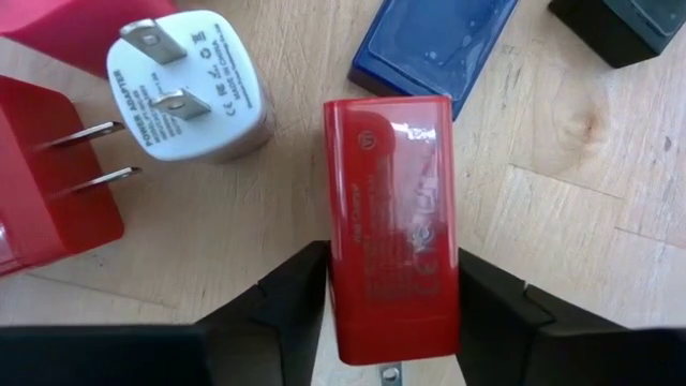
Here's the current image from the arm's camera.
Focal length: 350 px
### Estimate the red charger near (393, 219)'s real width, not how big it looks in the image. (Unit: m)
0.027 meters

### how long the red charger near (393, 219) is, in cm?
5.9 centimeters

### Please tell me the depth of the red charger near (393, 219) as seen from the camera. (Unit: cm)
7.6 centimeters

